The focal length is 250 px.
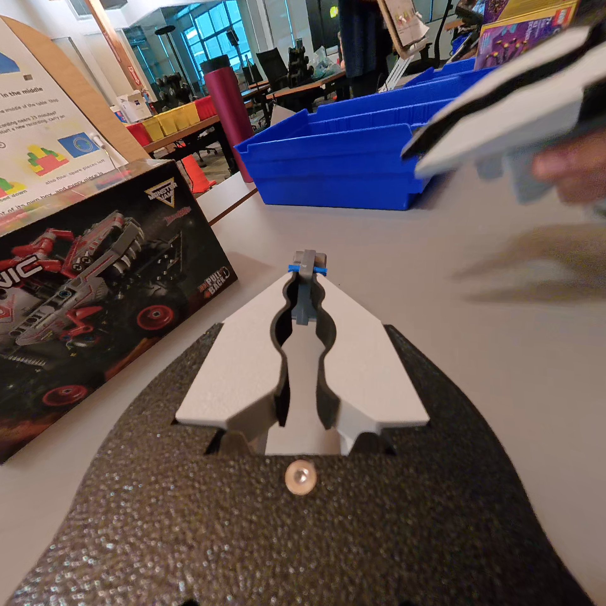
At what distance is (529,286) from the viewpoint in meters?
0.207

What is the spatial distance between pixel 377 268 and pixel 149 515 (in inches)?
10.21

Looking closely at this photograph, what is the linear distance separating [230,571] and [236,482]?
12mm

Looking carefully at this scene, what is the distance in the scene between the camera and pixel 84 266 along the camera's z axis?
207mm

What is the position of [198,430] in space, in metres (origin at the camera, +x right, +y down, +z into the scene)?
(-0.026, 0.031, 0.062)

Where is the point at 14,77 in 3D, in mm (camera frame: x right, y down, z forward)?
(-316, -247, 278)

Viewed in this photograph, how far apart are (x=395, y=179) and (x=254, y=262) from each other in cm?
20.8

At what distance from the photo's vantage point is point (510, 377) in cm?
16.2

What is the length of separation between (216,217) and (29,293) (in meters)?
0.347

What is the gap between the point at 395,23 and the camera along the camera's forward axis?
2.632ft

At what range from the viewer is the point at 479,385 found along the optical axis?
164mm

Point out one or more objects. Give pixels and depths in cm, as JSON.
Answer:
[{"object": "black lego set box", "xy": [98, 278], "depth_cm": 21.6}, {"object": "maroon bottle", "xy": [226, 115], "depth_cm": 51.8}]

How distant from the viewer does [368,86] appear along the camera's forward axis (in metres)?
1.504

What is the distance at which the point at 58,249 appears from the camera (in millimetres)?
193

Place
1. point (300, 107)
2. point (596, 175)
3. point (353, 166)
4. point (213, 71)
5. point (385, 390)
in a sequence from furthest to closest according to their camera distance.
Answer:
point (300, 107) > point (213, 71) > point (353, 166) > point (596, 175) > point (385, 390)

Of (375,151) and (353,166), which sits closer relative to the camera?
(375,151)

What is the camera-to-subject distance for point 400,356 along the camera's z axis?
8.3 cm

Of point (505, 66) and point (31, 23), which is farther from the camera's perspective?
point (31, 23)
